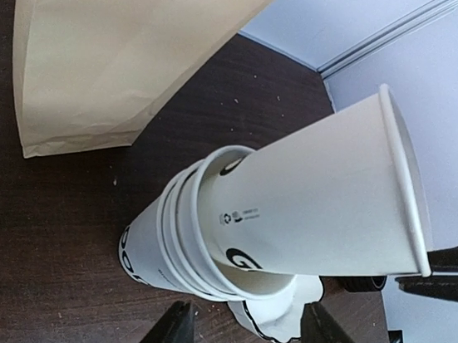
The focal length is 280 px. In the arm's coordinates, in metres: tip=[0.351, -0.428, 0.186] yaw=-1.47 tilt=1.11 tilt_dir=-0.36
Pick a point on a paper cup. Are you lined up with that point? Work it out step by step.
Paper cup: at (327, 202)
Going straight down, the gripper lands at: (115, 303)
Offset right in the image: about 0.006 m
Offset up in the image: about 0.037 m
Image right, in the arm's axes = (cos(yaw), sin(yaw)) = (cos(-1.47), sin(-1.47)) = (0.101, -0.995)
Image up, in the arm's axes = (-sin(yaw), cos(yaw)) = (0.995, 0.101)
Move = offset right * image right + offset up * image up = 0.006 * (0.101, -0.995) + 0.037 * (0.995, 0.101) = (0.037, -0.002) m
New position = tip + move = (0.351, -0.428) + (0.037, -0.002) = (0.388, -0.430) m
Length of the move = sqrt(0.037^2 + (-0.002)^2) = 0.037 m
Lined up (within 0.02 m)? 0.037 >= 0.02, so no
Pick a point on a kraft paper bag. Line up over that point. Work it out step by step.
Kraft paper bag: at (110, 37)
Going straight down, the gripper lands at: (115, 303)
Offset right in the image: about -0.075 m
Offset up in the image: about 0.114 m
Image right, in the arm's axes = (cos(yaw), sin(yaw)) = (cos(-1.47), sin(-1.47)) = (0.101, -0.995)
Image up, in the arm's axes = (-sin(yaw), cos(yaw)) = (0.995, 0.101)
Move = offset right * image right + offset up * image up = -0.075 * (0.101, -0.995) + 0.114 * (0.995, 0.101) = (0.106, 0.086) m
New position = tip + move = (0.351, -0.428) + (0.106, 0.086) = (0.457, -0.342) m
Length of the move = sqrt(0.106^2 + 0.086^2) = 0.136 m
Lined up to begin with (within 0.02 m)? 0.136 >= 0.02, so no
